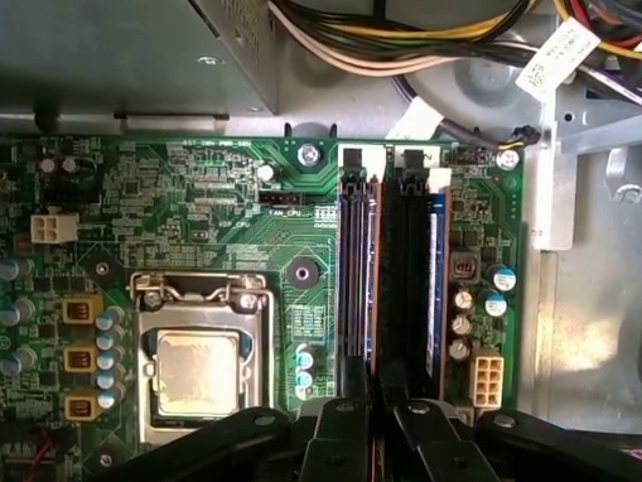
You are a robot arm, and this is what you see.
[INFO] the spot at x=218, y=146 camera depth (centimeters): 18.3
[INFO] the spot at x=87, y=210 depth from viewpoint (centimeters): 18.6
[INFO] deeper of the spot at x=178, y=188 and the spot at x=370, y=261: spot at x=178, y=188
